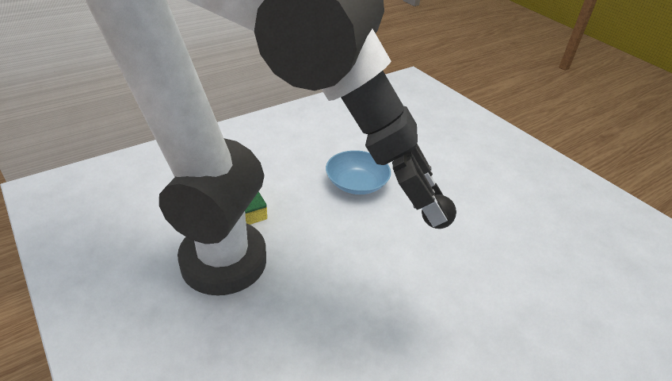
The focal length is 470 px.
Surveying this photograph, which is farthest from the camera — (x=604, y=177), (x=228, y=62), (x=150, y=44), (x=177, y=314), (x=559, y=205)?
(x=604, y=177)

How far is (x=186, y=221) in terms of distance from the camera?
0.627 metres

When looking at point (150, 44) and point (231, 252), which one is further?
point (231, 252)

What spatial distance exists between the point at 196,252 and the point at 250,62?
72.2 centimetres

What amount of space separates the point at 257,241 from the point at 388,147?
334mm

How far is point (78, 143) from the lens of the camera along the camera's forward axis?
3.739 feet

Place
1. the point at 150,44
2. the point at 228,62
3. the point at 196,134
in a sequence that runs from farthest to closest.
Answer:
1. the point at 228,62
2. the point at 196,134
3. the point at 150,44

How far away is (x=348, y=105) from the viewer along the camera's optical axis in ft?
1.640

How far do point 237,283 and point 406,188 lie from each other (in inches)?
12.83

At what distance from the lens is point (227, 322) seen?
0.669 metres

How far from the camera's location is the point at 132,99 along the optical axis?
3.799 ft

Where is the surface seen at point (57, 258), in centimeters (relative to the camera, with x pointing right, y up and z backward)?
(-43.4, -10.5, -73.9)

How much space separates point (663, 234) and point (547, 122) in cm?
184.3

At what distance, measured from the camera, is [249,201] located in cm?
65.9

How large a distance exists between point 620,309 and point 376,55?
1.866 ft

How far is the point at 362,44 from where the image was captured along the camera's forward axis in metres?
0.451

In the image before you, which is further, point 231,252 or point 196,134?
point 231,252

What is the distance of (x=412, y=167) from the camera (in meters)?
0.489

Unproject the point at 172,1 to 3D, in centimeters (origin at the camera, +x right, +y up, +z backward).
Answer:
(-37.3, 43.1, -108.3)

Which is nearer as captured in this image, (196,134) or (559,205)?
(196,134)

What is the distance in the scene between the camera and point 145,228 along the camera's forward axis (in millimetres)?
798

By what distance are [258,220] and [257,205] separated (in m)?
0.030

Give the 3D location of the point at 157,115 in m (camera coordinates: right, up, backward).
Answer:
(-0.207, 0.087, -0.549)
